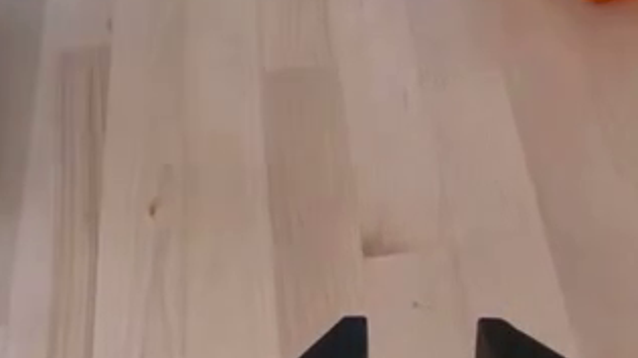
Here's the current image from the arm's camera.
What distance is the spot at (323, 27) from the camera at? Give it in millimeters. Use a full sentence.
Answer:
The spot at (323, 27) appears at a camera distance of 422 millimeters.
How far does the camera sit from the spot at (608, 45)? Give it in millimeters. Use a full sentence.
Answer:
The estimated depth of the spot at (608, 45) from the camera is 383 millimeters.
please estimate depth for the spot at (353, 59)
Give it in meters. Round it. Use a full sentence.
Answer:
The spot at (353, 59) appears at a camera distance of 0.41 meters.
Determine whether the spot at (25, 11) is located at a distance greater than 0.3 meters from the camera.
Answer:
Yes.
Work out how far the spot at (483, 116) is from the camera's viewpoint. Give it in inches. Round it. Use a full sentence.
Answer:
The range from the camera to the spot at (483, 116) is 15 inches.
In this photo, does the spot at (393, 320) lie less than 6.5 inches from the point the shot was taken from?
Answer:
No.
